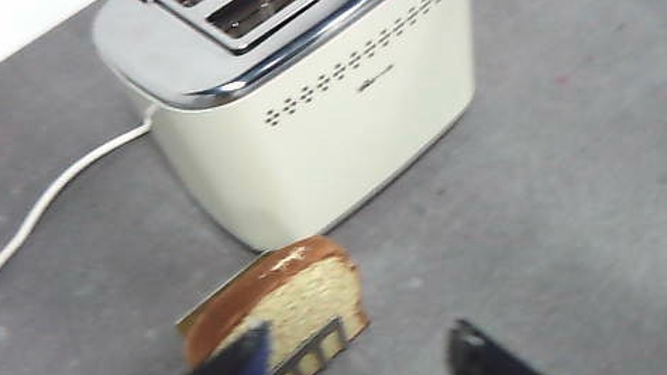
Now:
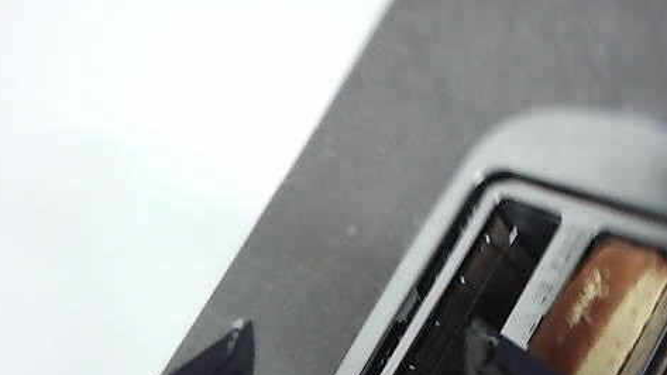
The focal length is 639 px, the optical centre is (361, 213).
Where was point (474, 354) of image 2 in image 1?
on the gripper
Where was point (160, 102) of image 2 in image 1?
out of view
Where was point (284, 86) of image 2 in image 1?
out of view
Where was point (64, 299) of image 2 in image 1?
out of view
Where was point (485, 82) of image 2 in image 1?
out of view
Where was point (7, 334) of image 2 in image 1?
out of view
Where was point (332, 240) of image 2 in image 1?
hidden
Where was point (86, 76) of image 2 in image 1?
out of view
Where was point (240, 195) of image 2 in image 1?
out of view
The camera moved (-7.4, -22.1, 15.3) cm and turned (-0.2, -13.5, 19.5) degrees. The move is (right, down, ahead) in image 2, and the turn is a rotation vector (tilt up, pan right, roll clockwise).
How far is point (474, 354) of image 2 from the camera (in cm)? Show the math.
Match in image 1: it moves with the camera, so can't triangulate
Depth: about 12.5 cm
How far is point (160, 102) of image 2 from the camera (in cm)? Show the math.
Match in image 1: out of view, so can't triangulate
Depth: about 59.4 cm
